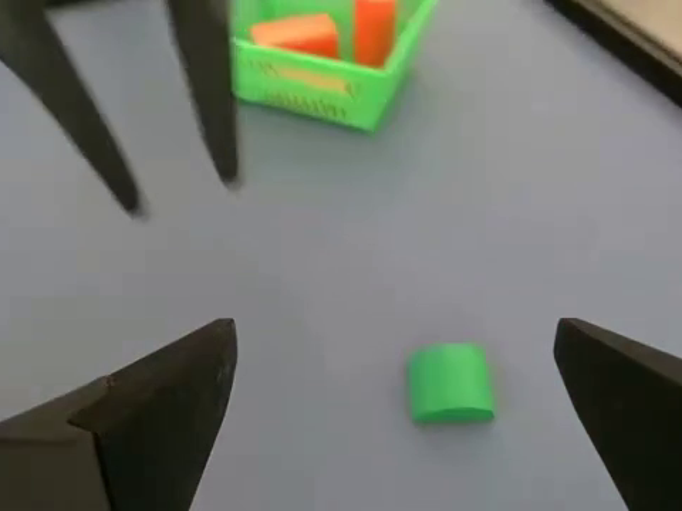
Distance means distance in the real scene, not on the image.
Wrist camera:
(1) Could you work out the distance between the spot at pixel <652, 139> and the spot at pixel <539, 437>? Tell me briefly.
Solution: Just about 0.223 m.
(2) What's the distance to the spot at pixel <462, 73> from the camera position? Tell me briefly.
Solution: 0.347 m from the camera.
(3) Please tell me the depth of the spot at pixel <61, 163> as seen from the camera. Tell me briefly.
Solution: It's 0.308 m away.
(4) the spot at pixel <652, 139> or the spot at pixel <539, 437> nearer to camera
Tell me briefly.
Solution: Looks like the spot at pixel <539, 437>.
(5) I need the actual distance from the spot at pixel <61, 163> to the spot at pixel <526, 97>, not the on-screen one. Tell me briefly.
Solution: The distance is about 0.326 m.
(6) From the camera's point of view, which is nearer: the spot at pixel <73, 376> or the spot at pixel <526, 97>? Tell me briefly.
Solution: I'd say the spot at pixel <73, 376>.
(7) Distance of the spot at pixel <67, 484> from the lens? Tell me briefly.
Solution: 0.053 m or so.
